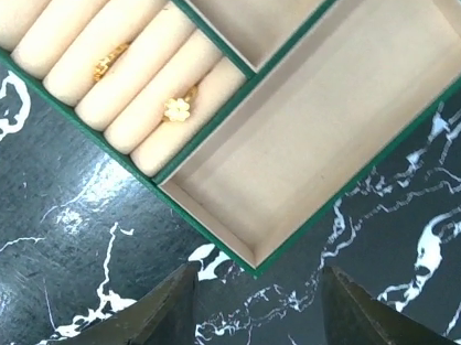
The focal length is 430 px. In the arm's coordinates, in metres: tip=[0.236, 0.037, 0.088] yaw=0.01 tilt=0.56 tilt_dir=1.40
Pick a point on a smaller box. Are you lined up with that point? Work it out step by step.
Smaller box: pixel (347, 92)
Spot straight below the gripper: (244, 207)
Gap right in the image ≈ 0.051 m
Gap up in the image ≈ 0.056 m
Image right, in the arm's axes = (cos(yaw), sin(yaw)) = (cos(0.01), sin(0.01)) = (1.000, 0.010)
Image up, in the arm's axes = (-sin(yaw), cos(yaw)) = (-0.010, 1.000)
Move = gap right × image right + gap up × image up = 0.051 × (1.000, 0.010) + 0.056 × (-0.010, 1.000) = (0.050, 0.057) m
Target = tip + move = (0.236, 0.037) + (0.050, 0.057) = (0.286, 0.094) m
Distance to move = √(0.050² + 0.057²) = 0.076 m
Lined up (within 0.02 m)? 0.076 ≥ 0.02, so no
